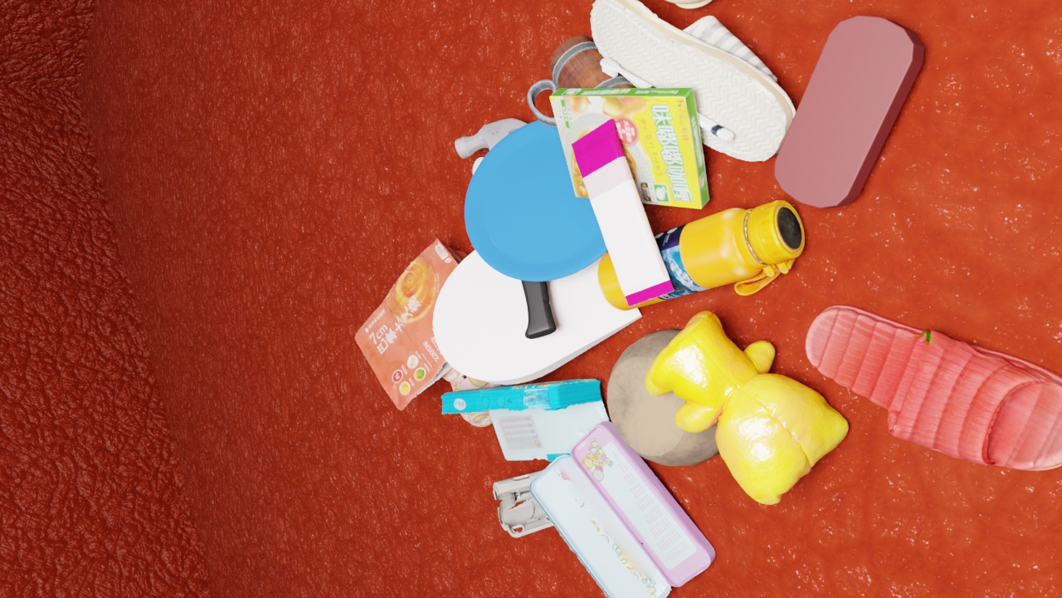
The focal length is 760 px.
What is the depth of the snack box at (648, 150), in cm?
84.3
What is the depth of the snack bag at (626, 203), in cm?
83.4
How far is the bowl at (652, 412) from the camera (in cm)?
89.0
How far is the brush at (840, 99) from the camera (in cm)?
70.8
